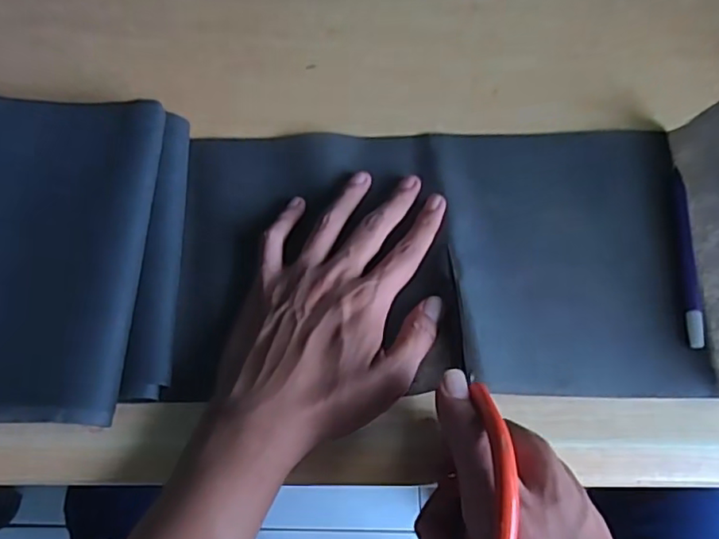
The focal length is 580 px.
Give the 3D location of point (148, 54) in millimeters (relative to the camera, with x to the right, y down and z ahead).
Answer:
(-170, -173, 460)

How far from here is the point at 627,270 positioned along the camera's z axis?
41.4 cm

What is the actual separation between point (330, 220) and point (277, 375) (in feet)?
0.375

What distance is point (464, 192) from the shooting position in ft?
1.390

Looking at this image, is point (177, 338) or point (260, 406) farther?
point (177, 338)

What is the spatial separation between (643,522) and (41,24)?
0.672 m

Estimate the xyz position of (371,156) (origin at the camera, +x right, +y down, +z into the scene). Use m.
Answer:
(0.008, -0.083, 0.432)

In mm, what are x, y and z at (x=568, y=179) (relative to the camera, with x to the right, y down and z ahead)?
(153, -66, 439)

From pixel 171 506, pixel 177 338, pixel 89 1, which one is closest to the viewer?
pixel 171 506

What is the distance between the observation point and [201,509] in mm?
298

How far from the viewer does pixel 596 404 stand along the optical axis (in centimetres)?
37.8

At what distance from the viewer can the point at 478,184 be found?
0.429 m

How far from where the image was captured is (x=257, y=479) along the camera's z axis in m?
0.304

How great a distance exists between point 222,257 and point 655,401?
11.66 inches

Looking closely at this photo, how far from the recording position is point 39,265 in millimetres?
346

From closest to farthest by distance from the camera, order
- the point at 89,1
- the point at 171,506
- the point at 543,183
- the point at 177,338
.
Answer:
the point at 171,506
the point at 177,338
the point at 543,183
the point at 89,1

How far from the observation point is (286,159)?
1.403 ft

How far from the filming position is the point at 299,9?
1.596ft

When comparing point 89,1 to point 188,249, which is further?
point 89,1

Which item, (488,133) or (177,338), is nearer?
(177,338)

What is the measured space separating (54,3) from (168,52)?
0.114 m

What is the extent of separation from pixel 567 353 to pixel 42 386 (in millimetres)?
327

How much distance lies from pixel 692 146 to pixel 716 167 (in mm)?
28
